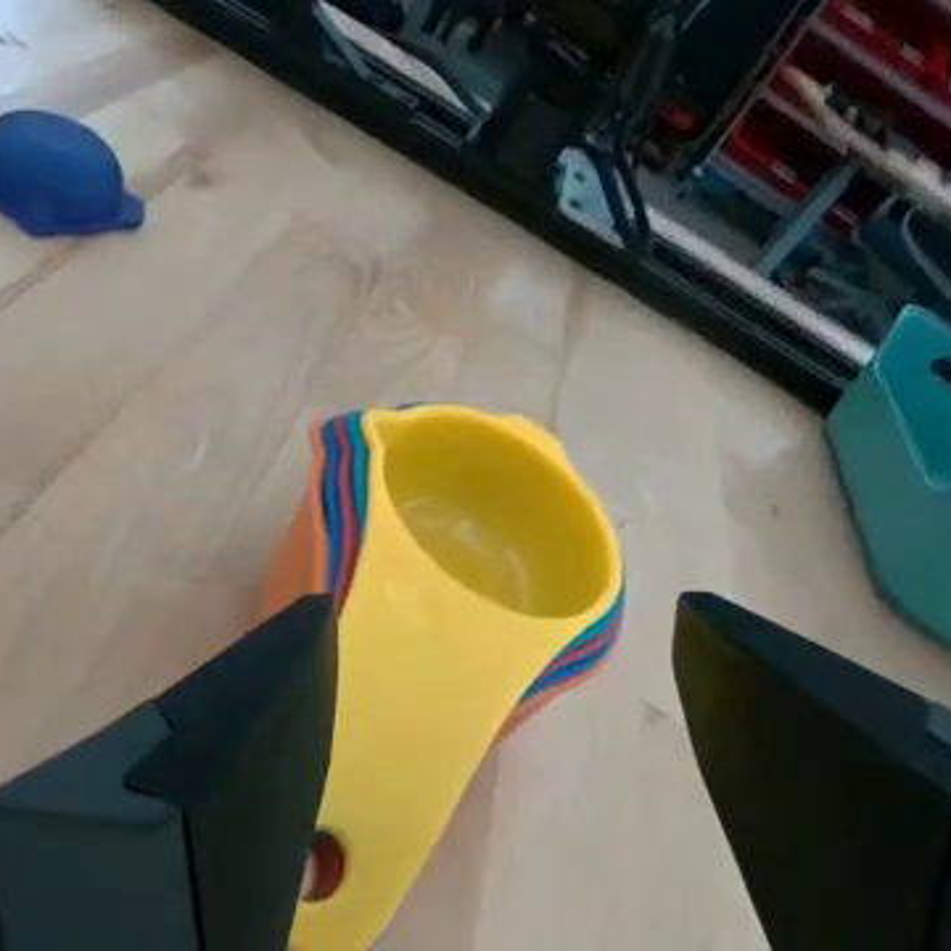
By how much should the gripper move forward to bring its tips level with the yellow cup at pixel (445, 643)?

I'd say 4.2cm.

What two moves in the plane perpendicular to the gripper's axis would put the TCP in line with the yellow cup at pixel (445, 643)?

Move 0.6cm to the left and 2.8cm down.

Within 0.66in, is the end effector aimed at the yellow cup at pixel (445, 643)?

no

